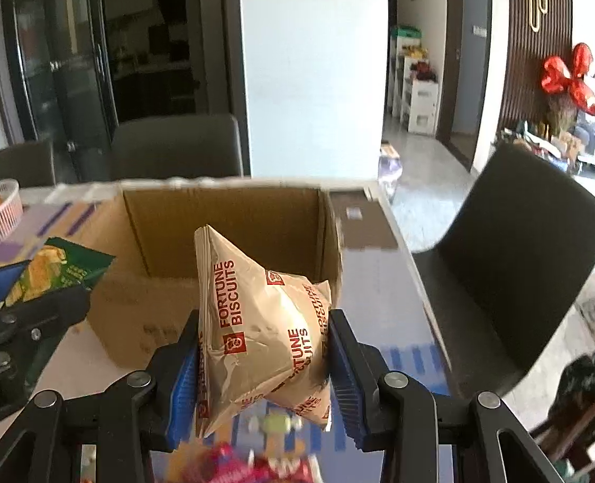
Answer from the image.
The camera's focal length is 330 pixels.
Determine whether the box at <230, 215> or the green packet at <61, 270> is closer to the camera.

The green packet

Find the depth of the spot at <9, 93>.

121 cm

Who is nearer to the camera, the spot at <430, 173> or the spot at <175, 478>?

The spot at <175, 478>

Distance between the spot at <381, 113> and the box at <230, 215> please

118 cm

Which is the more distant of the spot at <171, 52> and the spot at <452, 250>?

The spot at <171, 52>

